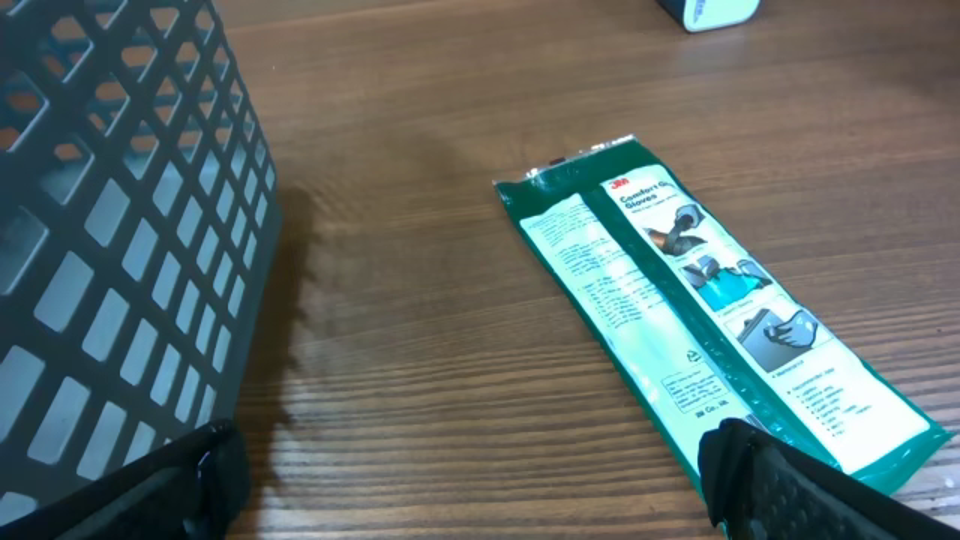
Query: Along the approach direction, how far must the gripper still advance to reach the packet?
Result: Looks like 17 cm.
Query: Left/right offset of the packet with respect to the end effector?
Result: About 15 cm to the right, I think.
